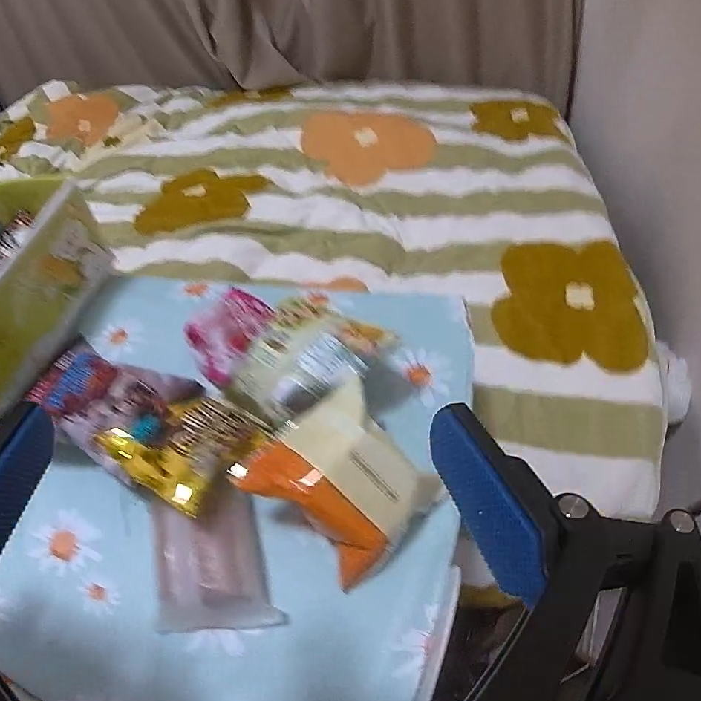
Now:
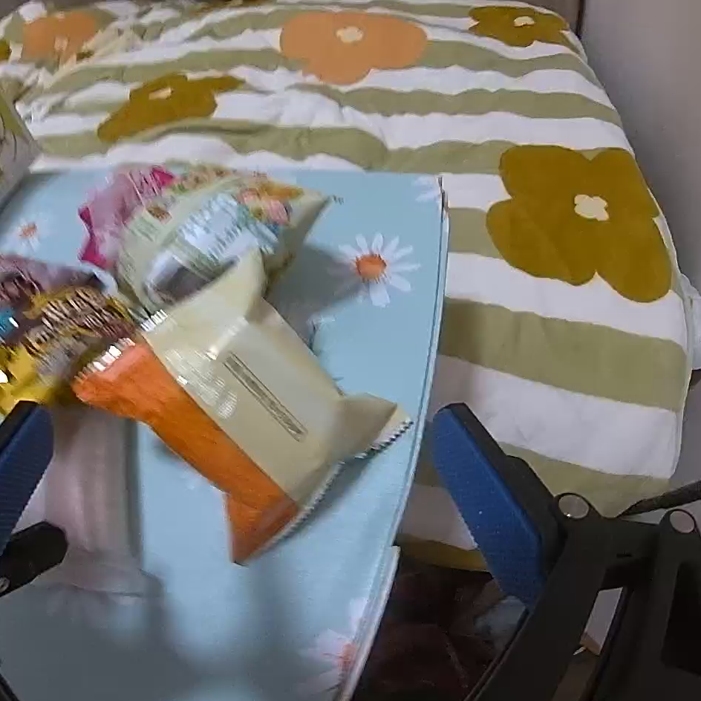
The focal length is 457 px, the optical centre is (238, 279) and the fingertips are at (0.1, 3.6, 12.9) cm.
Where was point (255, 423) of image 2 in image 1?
[369, 495]
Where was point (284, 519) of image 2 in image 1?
[376, 558]
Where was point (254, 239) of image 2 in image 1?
[351, 367]
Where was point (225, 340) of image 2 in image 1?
[350, 442]
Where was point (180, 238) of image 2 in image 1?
[299, 367]
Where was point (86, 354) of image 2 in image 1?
[232, 454]
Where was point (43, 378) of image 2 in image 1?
[198, 473]
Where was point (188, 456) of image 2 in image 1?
[326, 519]
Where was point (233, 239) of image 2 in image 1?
[336, 367]
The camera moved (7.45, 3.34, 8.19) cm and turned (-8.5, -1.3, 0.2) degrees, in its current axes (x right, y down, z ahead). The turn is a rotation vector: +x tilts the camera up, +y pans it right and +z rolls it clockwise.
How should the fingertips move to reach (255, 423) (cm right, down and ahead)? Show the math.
Match in image 1: (369, 495)
Lens distortion: too large to triangulate
Depth ≈ 16.4 cm
Right of the camera ≈ 0.7 cm
Down from the camera ≈ 5.4 cm
From the fingertips = (right, down, depth) − fingertips = (0.7, 5.4, 16.4) − (0.1, 3.6, 12.9) = (0.6, 1.8, 3.5) cm
If I closed now, would that point be between the fingertips? no
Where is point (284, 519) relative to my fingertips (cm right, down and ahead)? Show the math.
Match in image 1: (376, 558)
Lens distortion: too large to triangulate
Depth ≈ 17.2 cm
Right of the camera ≈ 1.9 cm
Down from the camera ≈ 10.1 cm
From the fingertips = (right, down, depth) − fingertips = (1.9, 10.1, 17.2) − (0.1, 3.6, 12.9) = (1.8, 6.5, 4.3) cm
If I closed now, would that point be between the fingertips? no
